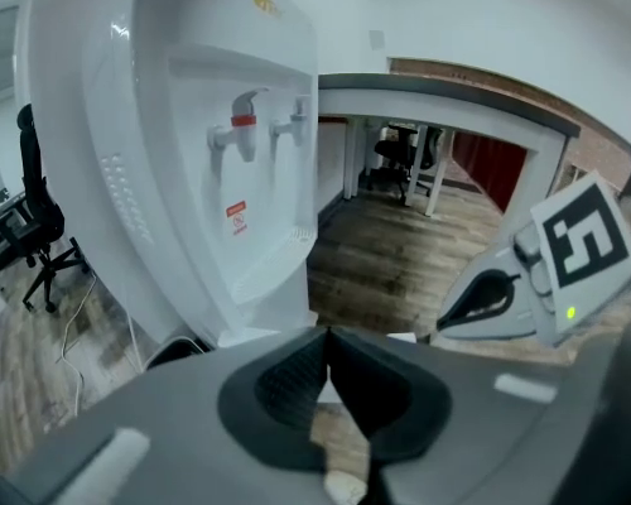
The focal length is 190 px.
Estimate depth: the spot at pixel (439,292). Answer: about 0.802 m
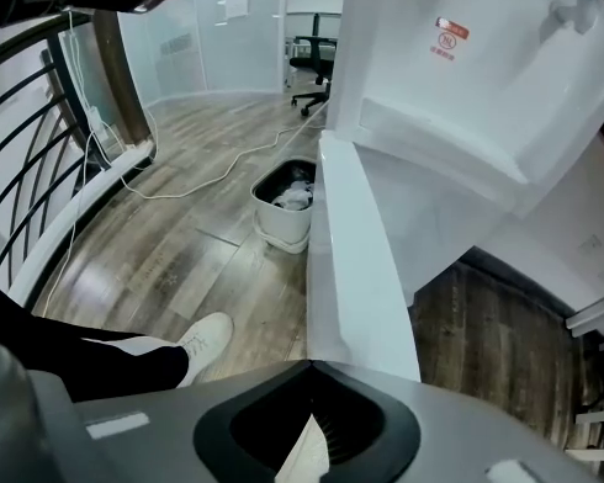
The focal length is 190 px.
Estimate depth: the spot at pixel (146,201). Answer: about 0.732 m
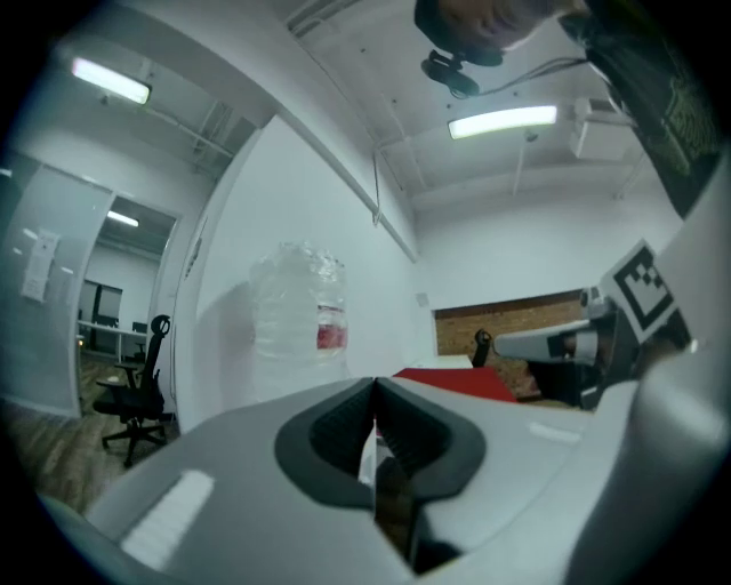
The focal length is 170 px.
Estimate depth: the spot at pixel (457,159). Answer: about 1.689 m
